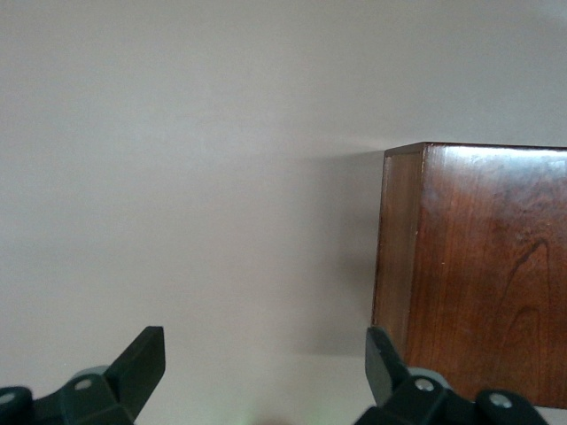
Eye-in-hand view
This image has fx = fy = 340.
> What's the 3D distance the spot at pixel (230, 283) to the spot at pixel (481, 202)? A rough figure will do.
around 46 centimetres
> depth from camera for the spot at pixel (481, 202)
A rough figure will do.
around 42 centimetres
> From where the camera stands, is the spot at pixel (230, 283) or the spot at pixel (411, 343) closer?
the spot at pixel (411, 343)
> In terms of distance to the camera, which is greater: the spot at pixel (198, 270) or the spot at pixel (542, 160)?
the spot at pixel (198, 270)
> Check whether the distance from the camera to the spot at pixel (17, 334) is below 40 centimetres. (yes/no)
no
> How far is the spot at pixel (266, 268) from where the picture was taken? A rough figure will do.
around 67 centimetres
